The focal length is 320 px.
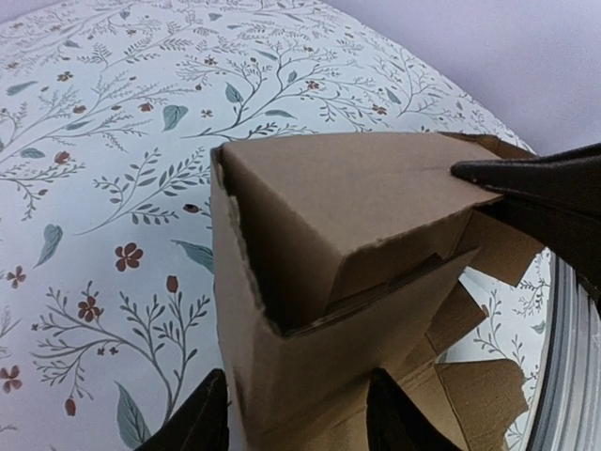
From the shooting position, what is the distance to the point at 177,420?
0.062 metres

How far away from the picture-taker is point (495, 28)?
0.412 meters

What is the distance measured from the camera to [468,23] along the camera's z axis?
0.438 meters

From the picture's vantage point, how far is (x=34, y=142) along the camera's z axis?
17.2 cm

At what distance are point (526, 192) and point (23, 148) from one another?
277 mm

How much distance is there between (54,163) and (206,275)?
13.2 cm

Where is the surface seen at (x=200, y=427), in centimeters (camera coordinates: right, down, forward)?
(-2.3, 4.9, 6.3)

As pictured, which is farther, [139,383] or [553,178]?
[139,383]

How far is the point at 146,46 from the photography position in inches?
10.71

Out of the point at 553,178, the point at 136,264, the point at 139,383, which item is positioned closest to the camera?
the point at 553,178

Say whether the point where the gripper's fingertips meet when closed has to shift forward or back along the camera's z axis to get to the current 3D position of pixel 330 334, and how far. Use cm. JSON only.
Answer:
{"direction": "back", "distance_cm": 3.4}

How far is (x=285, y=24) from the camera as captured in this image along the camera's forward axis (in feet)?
1.282

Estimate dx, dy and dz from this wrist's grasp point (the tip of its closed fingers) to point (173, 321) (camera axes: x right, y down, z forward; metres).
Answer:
(-0.062, -0.003, 0.052)

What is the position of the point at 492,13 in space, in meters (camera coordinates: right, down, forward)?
(0.334, -0.356, 0.400)

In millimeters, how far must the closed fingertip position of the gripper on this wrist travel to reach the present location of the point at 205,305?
79

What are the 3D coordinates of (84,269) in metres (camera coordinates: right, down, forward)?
(-0.112, 0.025, 0.143)

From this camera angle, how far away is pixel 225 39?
1.043 ft

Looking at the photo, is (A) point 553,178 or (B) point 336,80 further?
(B) point 336,80

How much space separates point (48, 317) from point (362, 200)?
15.8cm

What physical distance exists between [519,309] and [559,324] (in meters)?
0.070

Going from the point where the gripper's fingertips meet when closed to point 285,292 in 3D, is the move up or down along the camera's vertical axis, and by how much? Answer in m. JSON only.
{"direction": "up", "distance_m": 0.038}

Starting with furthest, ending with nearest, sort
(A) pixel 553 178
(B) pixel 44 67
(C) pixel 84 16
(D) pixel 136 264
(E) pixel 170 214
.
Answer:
(C) pixel 84 16, (B) pixel 44 67, (E) pixel 170 214, (D) pixel 136 264, (A) pixel 553 178

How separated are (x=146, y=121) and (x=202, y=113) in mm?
45

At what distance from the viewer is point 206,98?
24.7 cm

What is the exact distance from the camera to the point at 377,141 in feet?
0.358

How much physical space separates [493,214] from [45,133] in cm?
26.9

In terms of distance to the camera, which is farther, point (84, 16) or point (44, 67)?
point (84, 16)
